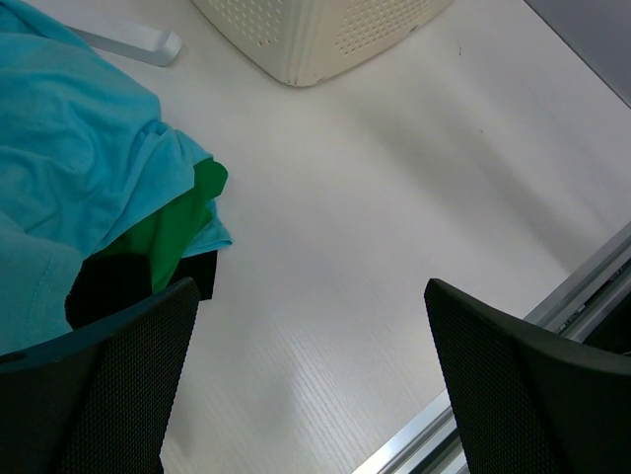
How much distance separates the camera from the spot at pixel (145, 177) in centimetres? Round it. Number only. 27
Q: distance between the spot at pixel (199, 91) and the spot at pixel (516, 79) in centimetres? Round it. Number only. 40
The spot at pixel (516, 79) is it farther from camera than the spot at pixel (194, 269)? Yes
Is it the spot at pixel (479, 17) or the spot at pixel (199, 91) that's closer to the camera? spot at pixel (199, 91)
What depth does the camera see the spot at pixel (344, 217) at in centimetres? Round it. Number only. 38
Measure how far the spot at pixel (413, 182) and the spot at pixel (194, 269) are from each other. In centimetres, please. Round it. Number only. 24
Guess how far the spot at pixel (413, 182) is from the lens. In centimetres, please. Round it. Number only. 41
